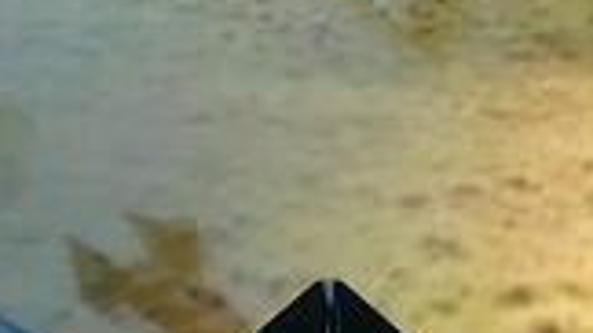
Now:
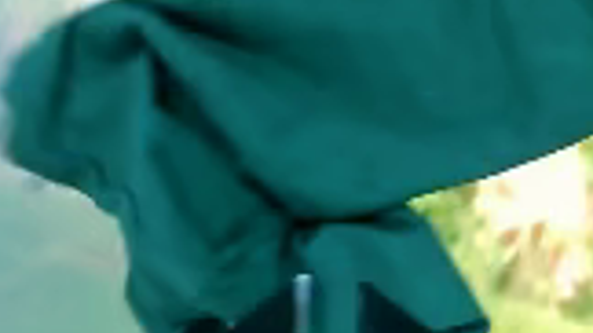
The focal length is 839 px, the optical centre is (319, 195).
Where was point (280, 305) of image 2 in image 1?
on the gripper
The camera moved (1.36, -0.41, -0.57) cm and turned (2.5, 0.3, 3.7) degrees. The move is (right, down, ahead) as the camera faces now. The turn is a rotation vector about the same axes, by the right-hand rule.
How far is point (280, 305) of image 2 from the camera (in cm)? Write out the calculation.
Match in image 1: it moves with the camera, so can't triangulate
Depth by eye ≈ 18.1 cm
